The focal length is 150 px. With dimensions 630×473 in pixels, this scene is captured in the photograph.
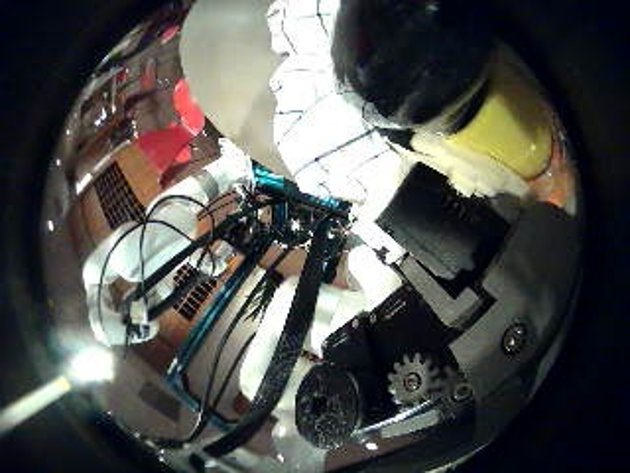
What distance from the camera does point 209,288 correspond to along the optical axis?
7.297 ft

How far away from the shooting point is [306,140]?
0.164 m

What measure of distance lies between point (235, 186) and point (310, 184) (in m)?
0.382

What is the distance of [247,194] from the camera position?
496mm

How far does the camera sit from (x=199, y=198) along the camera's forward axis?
321mm

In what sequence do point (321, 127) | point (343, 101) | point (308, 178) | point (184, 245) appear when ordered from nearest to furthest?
point (343, 101), point (321, 127), point (308, 178), point (184, 245)

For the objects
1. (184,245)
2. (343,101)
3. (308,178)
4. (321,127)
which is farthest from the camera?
(184,245)

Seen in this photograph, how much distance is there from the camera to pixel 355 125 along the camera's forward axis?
12.9cm

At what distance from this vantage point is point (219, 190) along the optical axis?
376 mm

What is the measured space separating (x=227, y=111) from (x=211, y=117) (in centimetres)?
6.9

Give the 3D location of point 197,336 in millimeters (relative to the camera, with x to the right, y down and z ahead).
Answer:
(-412, 371, 378)

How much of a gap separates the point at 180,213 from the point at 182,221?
19 mm

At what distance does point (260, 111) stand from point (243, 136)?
8.1 centimetres

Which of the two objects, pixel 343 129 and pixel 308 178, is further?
pixel 308 178

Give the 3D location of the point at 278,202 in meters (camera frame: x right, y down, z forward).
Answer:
(-0.117, -0.106, 0.504)

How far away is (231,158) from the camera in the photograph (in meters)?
0.392

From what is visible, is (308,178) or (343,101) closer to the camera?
(343,101)

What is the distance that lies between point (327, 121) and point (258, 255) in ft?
2.017

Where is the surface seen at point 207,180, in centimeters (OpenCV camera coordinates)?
(-27.8, -13.9, 33.4)

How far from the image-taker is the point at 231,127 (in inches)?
10.67

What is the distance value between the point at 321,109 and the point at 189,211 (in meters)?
0.312

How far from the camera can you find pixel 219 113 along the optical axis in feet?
0.824

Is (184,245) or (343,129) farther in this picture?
(184,245)
